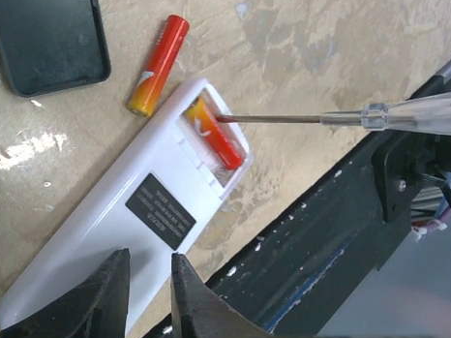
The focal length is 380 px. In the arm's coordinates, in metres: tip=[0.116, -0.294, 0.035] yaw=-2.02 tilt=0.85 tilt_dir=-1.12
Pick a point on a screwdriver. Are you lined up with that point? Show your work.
Screwdriver: at (446, 113)
Spot straight below the gripper: (135, 254)
Offset right in the image ≈ 0.053 m
Offset up in the image ≈ 0.058 m
Image right, in the arm's axes = (cos(yaw), sin(yaw)) = (cos(-2.02), sin(-2.02)) = (-0.434, -0.901)
Image up, in the arm's axes = (-sin(yaw), cos(yaw)) = (0.901, -0.434)
Move = offset right × image right + offset up × image up = 0.053 × (-0.434, -0.901) + 0.058 × (0.901, -0.434) = (0.029, -0.073) m
Target = tip + move = (0.116, -0.294) + (0.029, -0.073) = (0.145, -0.367) m
Length of the move = √(0.029² + (-0.073)²) = 0.079 m
Lined up (within 0.02 m)? 0.079 ≥ 0.02, so no
